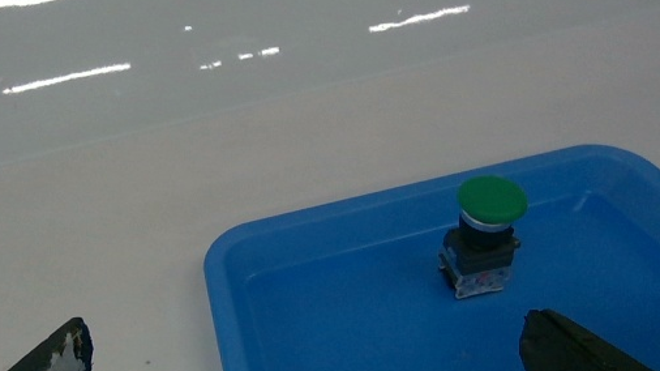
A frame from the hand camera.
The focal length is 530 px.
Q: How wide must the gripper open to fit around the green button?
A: 1.5 inches or so.
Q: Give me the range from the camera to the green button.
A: The camera is 11.6 inches from the green button.
